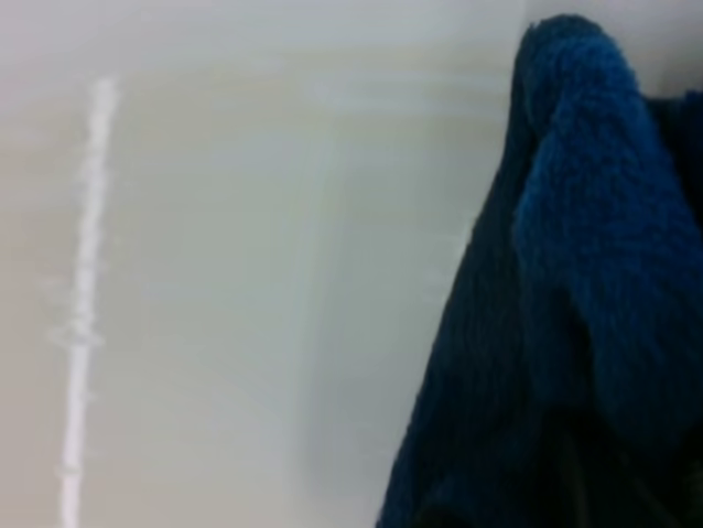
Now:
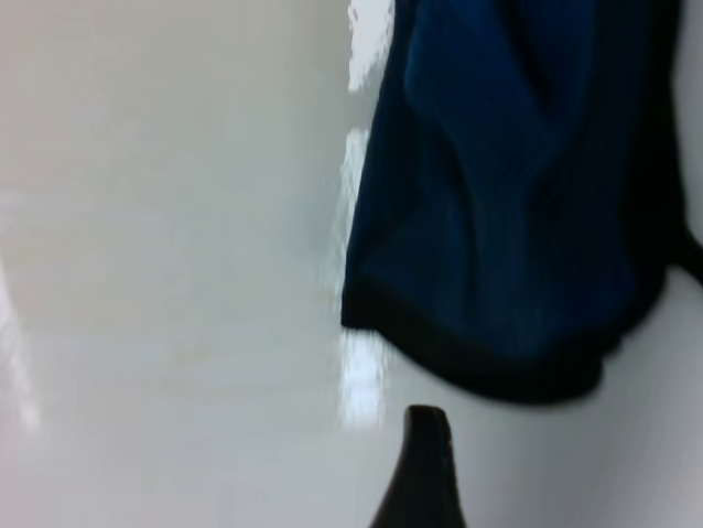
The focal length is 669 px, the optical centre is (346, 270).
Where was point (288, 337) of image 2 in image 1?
out of view
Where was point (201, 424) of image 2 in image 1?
out of view
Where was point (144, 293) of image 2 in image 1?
out of view
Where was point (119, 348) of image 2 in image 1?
out of view
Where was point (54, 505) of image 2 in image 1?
out of view
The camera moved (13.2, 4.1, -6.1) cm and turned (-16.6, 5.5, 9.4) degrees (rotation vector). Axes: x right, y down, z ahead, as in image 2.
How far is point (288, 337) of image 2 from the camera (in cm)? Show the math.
Match in image 1: out of view, so can't triangulate
Depth ≈ 22.7 cm
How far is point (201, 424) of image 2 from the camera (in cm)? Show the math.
Match in image 1: out of view, so can't triangulate
Depth ≈ 24.7 cm
